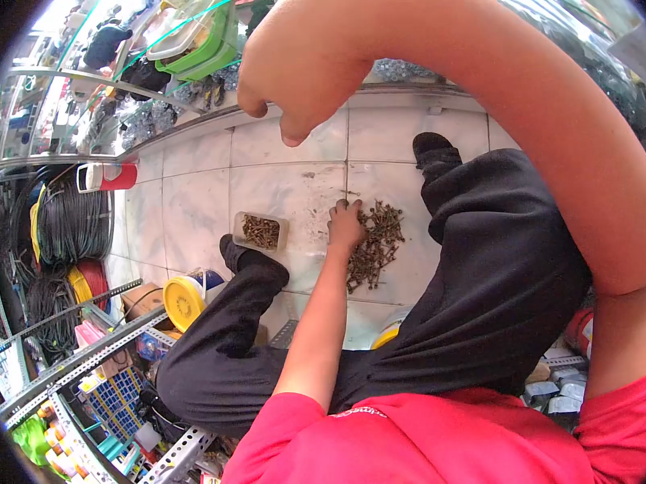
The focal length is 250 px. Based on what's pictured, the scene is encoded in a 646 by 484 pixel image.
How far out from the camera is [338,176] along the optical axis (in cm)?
67.9

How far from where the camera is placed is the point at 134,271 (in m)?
1.123

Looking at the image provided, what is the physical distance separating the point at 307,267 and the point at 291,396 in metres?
0.480

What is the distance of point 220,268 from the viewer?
83.5 centimetres

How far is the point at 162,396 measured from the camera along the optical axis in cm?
31.2

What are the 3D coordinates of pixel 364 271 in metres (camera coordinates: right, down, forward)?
(0.116, 0.084, 0.692)

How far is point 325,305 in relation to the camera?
1.396ft

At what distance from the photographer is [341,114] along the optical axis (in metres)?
0.653

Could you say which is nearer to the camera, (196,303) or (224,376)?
(224,376)

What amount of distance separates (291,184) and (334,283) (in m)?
0.380

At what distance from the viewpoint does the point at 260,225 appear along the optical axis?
71.9 cm

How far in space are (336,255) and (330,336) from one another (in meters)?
0.177

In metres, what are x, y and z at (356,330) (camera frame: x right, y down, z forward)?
(0.101, 0.276, 0.732)

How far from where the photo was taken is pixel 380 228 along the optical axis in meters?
0.656

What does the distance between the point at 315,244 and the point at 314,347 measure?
39.7 centimetres

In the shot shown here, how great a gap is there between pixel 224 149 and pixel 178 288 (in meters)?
0.498

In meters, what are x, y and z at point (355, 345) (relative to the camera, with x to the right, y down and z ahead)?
(0.101, 0.329, 0.737)

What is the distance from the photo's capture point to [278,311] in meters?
0.822

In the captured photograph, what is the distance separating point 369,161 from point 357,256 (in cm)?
26.7
